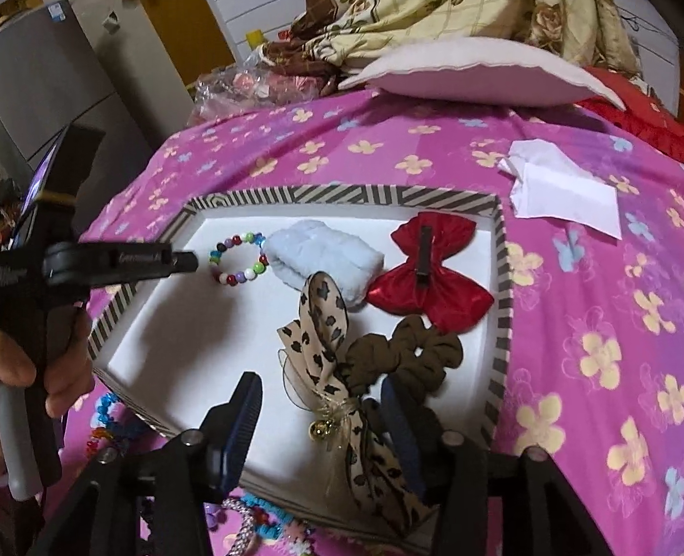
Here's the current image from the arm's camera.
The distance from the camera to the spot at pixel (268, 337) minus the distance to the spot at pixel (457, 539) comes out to 17 centimetres.
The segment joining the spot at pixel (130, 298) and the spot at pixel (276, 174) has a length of 24 centimetres.
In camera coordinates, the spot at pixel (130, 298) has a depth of 26 centimetres.
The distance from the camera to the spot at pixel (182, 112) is 125 centimetres.
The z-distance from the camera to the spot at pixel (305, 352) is 16 centimetres.
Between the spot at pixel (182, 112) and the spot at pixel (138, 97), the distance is 32 centimetres.
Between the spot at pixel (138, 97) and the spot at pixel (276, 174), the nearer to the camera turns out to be the spot at pixel (276, 174).
